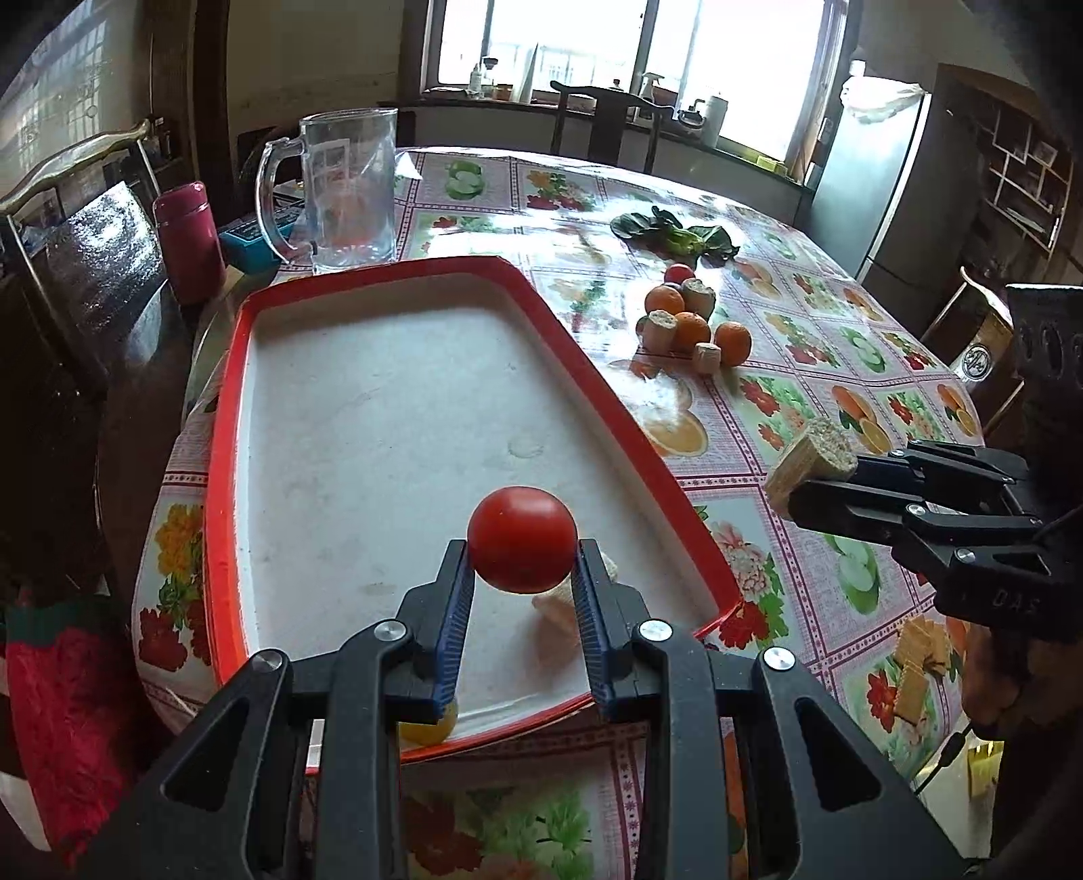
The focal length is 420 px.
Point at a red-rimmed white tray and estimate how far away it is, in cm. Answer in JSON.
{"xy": [230, 434], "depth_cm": 18.1}
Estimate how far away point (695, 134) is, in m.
1.27
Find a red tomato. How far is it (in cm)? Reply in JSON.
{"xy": [521, 539], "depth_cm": 10.6}
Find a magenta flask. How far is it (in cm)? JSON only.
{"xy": [189, 241], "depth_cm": 29.2}
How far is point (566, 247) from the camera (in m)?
0.41
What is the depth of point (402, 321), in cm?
28.4
